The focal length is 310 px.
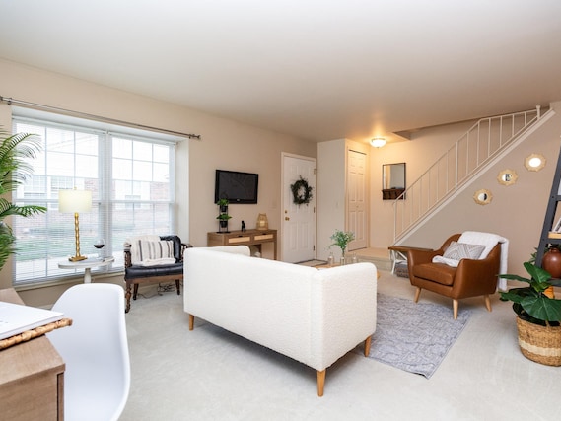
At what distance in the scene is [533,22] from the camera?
2.27 meters

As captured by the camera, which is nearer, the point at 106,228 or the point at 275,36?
the point at 275,36

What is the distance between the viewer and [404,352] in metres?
2.39

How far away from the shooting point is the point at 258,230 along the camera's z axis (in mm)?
4946

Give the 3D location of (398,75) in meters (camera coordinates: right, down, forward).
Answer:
(1.21, -1.39, 3.17)

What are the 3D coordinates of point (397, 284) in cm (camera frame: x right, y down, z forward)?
(167, 105, 441)

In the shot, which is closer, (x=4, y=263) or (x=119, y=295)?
(x=119, y=295)

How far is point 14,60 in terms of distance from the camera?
9.72 ft

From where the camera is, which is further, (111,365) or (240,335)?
(240,335)

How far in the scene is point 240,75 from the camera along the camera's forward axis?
3.22m

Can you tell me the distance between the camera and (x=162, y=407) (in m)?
1.75

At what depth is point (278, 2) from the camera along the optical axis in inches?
81.8

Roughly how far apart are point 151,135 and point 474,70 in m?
3.81

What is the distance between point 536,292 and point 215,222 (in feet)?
12.4

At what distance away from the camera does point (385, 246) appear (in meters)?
6.58

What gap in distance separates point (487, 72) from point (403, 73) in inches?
32.7

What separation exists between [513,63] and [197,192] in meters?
3.88

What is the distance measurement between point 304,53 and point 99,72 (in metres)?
2.10

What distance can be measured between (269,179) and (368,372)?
3.84 metres

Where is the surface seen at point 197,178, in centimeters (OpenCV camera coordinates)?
(-118, -45, 444)

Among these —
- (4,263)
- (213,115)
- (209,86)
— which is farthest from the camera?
(213,115)

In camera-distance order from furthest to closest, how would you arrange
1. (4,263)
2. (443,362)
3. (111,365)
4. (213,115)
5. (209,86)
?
(213,115), (209,86), (4,263), (443,362), (111,365)

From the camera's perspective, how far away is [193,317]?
9.51 ft
